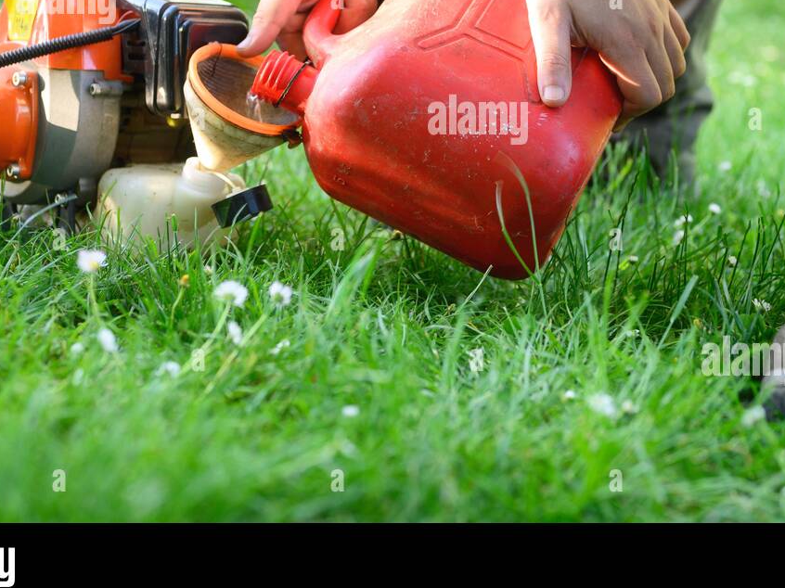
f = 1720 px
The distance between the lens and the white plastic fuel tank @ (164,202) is 141 cm.
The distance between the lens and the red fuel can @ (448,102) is 128 cm.
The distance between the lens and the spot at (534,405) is 120 cm.
